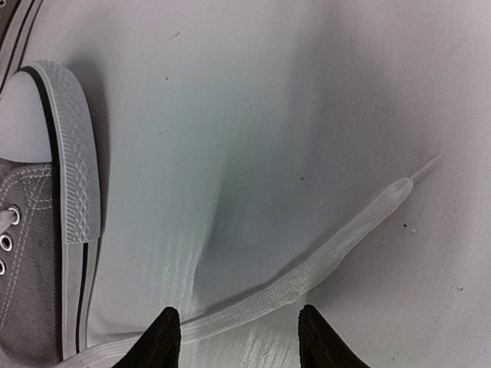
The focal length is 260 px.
**gripper cam: up or down to line up with the shoe at x=50, y=202?**
up

**The shoe at x=50, y=202 left of the gripper? Reply YES or NO.**
YES

**depth of the shoe at x=50, y=202**
0.10m

